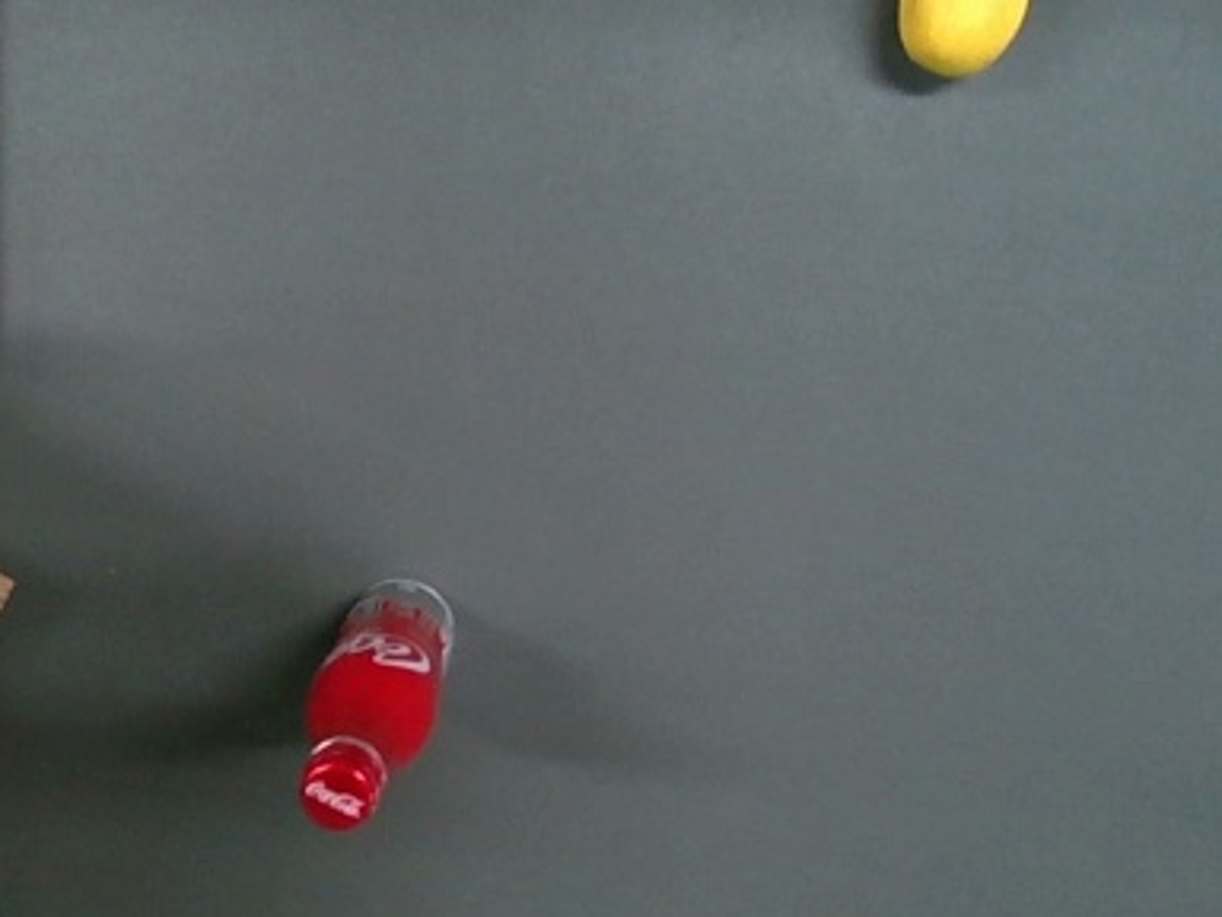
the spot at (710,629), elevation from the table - 0.0 centimetres
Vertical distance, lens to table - 58.7 centimetres
